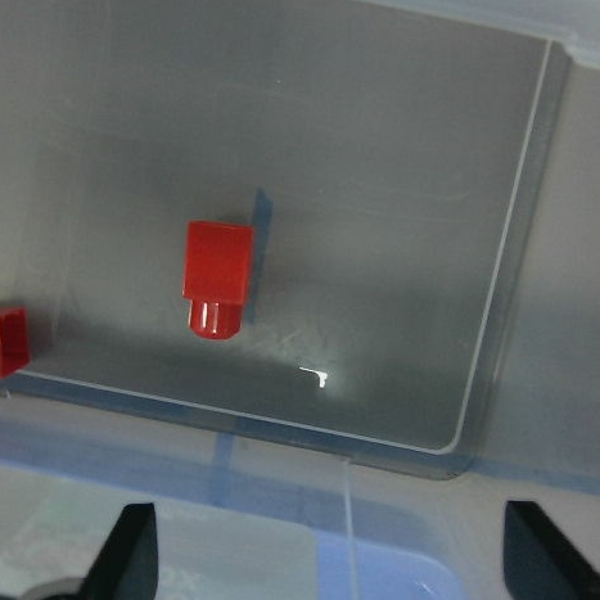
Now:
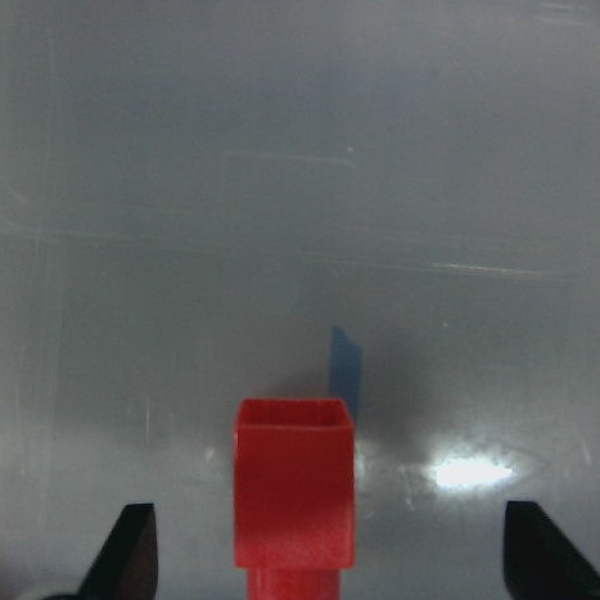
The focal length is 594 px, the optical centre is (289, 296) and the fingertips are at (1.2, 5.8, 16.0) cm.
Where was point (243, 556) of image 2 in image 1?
[189, 292]
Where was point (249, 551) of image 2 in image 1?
[192, 290]
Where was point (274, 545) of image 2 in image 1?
[205, 287]
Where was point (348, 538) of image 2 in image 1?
[244, 289]
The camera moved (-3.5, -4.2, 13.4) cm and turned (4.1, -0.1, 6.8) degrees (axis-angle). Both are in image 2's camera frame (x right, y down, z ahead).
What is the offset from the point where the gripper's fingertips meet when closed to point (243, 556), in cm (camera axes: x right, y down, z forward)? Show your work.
Match in image 1: (189, 292)
Lens distortion: small
With the camera's turn undone = (189, 292) rotated by (-4.1, 0.1, -6.8) degrees = (193, 346)
Disparity in y = 346 - 556 = -210 px
Pixels from centre = 346 - 296 = 50 px
Depth = (focal length * move down - pixels from centre * move ahead) / disparity = (594 * (-4.2) - 50 * 13.4) / (-210) = (-2494.8 - 670) / (-210) = -3164.8 / (-210) = 15.1 cm
Right of the camera = (x - centre x) * depth / focal length = (243 - 289) * 15.1 / 594 = -1.2 cm
Down from the camera = (y - centre y) * depth / focal length = (556 - 296) * 15.1 / 594 = 6.6 cm
Offset = (right, down, depth) - fingertips = (-1.2, 6.6, 15.1) - (1.2, 5.8, 16.0) = (-2.4, 0.8, -0.9) cm
Between the fingers? maybe
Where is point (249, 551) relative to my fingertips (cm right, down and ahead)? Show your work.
Match in image 1: (192, 290)
Lens distortion: small
With the camera's turn undone = (192, 290) rotated by (-4.1, 0.1, -6.8) degrees = (195, 344)
Disparity in y = 344 - 551 = -207 px
Pixels from centre = 344 - 296 = 48 px
Depth = (focal length * move down - pixels from centre * move ahead) / disparity = (594 * (-4.2) - 48 * 13.4) / (-207) = (-2494.8 - 643.2) / (-207) = -3138 / (-207) = 15.2 cm
Right of the camera = (x - centre x) * depth / focal length = (249 - 289) * 15.2 / 594 = -1.0 cm
Down from the camera = (y - centre y) * depth / focal length = (551 - 296) * 15.2 / 594 = 6.5 cm
Offset = (right, down, depth) - fingertips = (-1.0, 6.5, 15.2) - (1.2, 5.8, 16.0) = (-2.2, 0.7, -0.8) cm
Between the fingers? maybe
